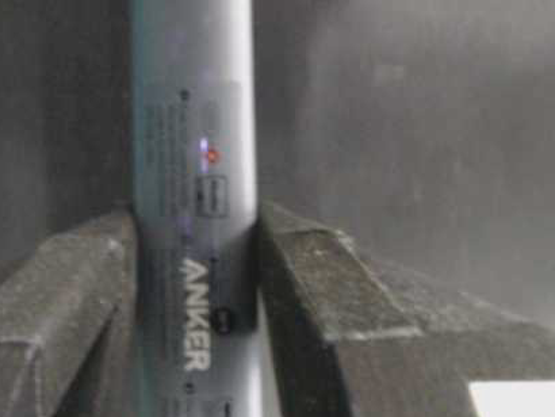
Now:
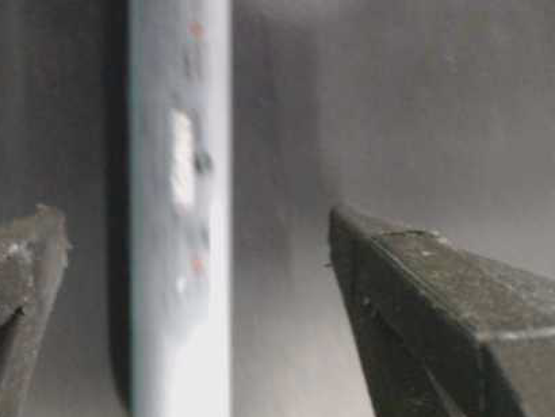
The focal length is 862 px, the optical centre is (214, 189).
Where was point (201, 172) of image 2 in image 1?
moved
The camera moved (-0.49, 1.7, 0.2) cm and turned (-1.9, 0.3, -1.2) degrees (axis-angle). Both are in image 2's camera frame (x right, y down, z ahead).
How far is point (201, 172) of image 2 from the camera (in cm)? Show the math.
Match in image 1: it moved, so can't triangulate
Depth by eye ≈ 18.8 cm
